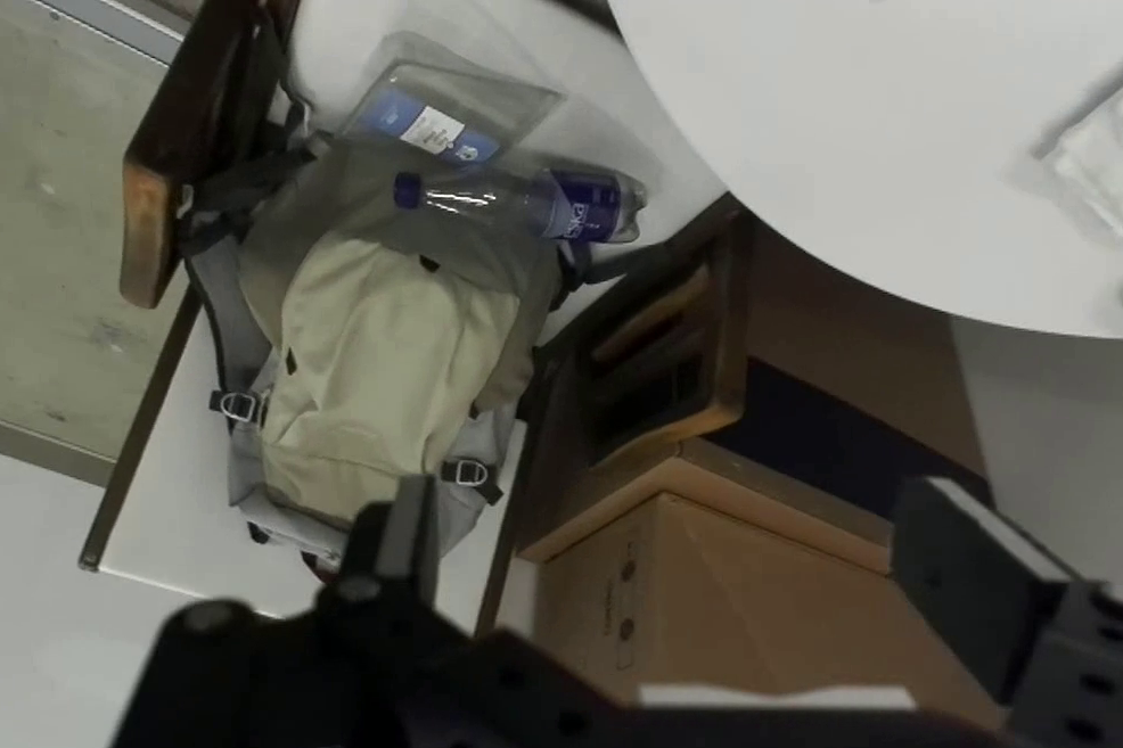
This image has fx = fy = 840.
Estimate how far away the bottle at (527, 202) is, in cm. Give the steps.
Real span: about 23.1 cm
Edges: (395, 195), (639, 209)
Span in the image = sqrt((639 - 395)^2 + (209 - 195)^2) = 244 px
Distance = focal length * real span / span in the image = 840 * 23.1 / 244 = 79.5 cm
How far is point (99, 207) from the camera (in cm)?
187.9
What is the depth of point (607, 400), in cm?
95.6
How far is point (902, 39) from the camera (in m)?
0.50
